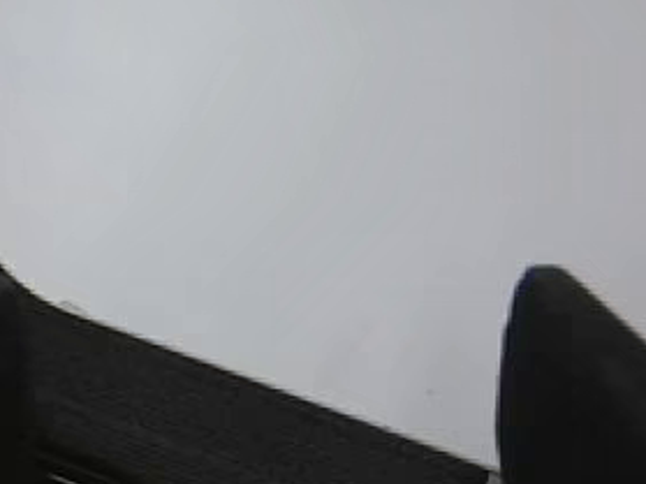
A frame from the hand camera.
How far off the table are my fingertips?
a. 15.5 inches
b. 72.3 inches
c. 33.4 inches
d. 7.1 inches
d
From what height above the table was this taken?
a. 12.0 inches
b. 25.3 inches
a
